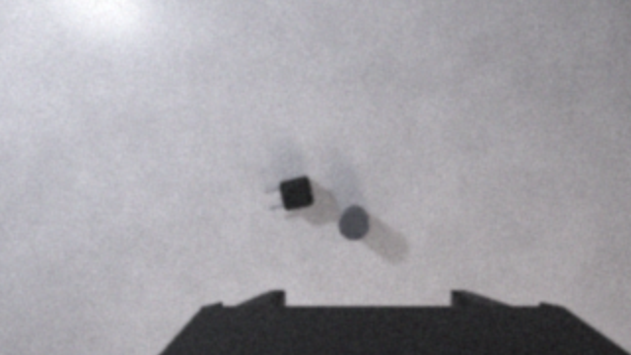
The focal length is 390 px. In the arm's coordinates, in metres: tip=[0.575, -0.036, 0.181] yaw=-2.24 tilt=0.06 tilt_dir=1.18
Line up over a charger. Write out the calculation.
Charger: at (294, 194)
Going straight down, the gripper lands at: (365, 201)
Gap right in the image ≈ -0.073 m
Gap up in the image ≈ 0.011 m
Image right, in the arm's axes = (cos(yaw), sin(yaw)) = (cos(-2.24), sin(-2.24)) = (-0.620, -0.784)
Image up, in the arm's axes = (-sin(yaw), cos(yaw)) = (0.784, -0.620)
Move = gap right * image right + gap up * image up = -0.073 * (-0.620, -0.784) + 0.011 * (0.784, -0.620) = (0.054, 0.050) m
New position = tip + move = (0.575, -0.036) + (0.054, 0.050) = (0.629, 0.014) m
Distance to move = sqrt(0.054^2 + 0.050^2) = 0.074 m
Lined up before the move (within 0.02 m)? 0.074 >= 0.02, so no
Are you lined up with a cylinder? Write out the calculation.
Cylinder: at (353, 223)
Going straight down, the gripper lands at: (365, 201)
Gap right in the image ≈ -0.012 m
Gap up in the image ≈ -0.019 m
Image right, in the arm's axes = (cos(yaw), sin(yaw)) = (cos(-2.24), sin(-2.24)) = (-0.620, -0.784)
Image up, in the arm's axes = (-sin(yaw), cos(yaw)) = (0.784, -0.620)
Move = gap right * image right + gap up * image up = -0.012 * (-0.620, -0.784) + (-0.019) * (0.784, -0.620) = (-0.007, 0.021) m
New position = tip + move = (0.575, -0.036) + (-0.007, 0.021) = (0.568, -0.015) m
Distance to move = sqrt((-0.007)^2 + 0.021^2) = 0.022 m
Lined up (within 0.02 m)? 0.022 >= 0.02, so no
